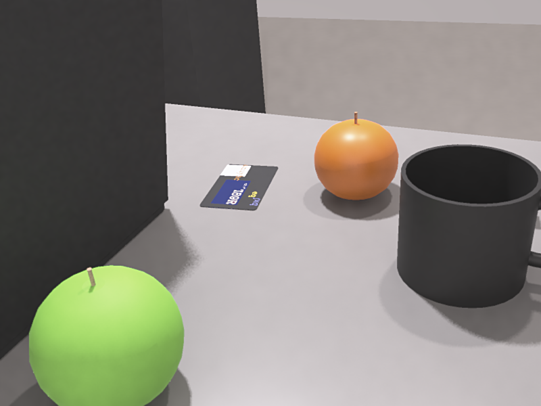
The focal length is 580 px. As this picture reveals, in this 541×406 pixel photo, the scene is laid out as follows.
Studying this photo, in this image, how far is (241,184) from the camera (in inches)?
21.79

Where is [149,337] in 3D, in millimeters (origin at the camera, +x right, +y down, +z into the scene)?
(-62, 69, 295)

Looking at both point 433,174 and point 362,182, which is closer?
point 433,174

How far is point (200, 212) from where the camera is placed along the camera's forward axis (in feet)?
1.687

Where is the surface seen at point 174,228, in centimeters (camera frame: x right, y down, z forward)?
(-8.3, 2.2, 49.5)

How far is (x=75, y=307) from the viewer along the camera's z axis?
0.293 metres

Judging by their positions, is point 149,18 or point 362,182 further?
point 362,182

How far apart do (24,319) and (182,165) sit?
0.850ft

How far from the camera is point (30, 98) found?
0.331m

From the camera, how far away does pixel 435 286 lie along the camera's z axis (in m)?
0.383

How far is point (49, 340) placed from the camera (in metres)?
0.288

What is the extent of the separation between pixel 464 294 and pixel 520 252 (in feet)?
0.145

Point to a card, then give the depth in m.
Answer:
(240, 187), 0.548 m

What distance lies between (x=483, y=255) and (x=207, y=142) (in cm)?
36.7

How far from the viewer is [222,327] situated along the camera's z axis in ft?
1.252

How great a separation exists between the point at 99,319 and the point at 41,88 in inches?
5.58

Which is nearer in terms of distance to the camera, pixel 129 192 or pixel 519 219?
pixel 519 219

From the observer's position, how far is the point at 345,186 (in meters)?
0.483
